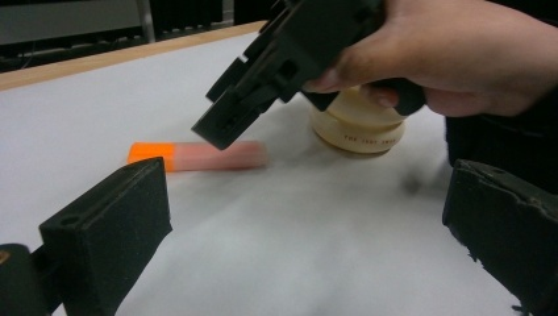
| point-to-point distance the point at 313,286–the holder at 358,129 | 15cm |
| the point at 415,244 to the highlighter at 198,156 dist | 18cm |
| estimated 3D distance, the point at 23,63 to the point at 178,65 | 184cm |
| lens-to-point at 395,283 distance | 19cm |
